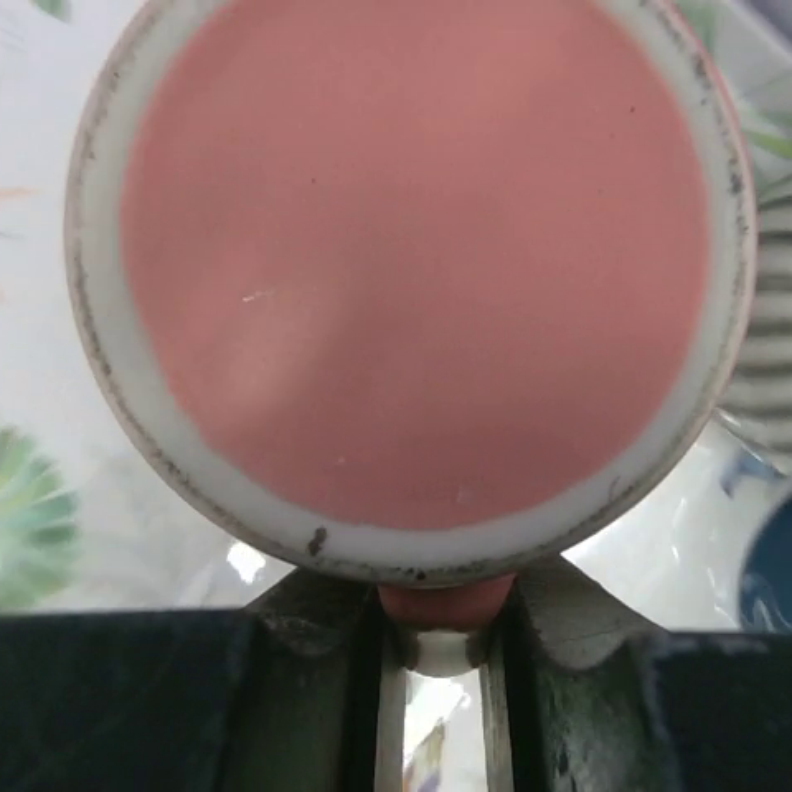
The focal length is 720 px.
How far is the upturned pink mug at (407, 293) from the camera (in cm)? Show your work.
Real size ≈ 6.8 cm
Endpoints: (73, 293), (751, 293)
Size in pixels = 751 - 73 = 678 px
Depth = focal length × real size / size in pixels = 720 × 6.8 / 678 = 7.2 cm
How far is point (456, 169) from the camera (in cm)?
7.0
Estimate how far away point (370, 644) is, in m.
0.067
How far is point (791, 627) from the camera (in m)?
0.215
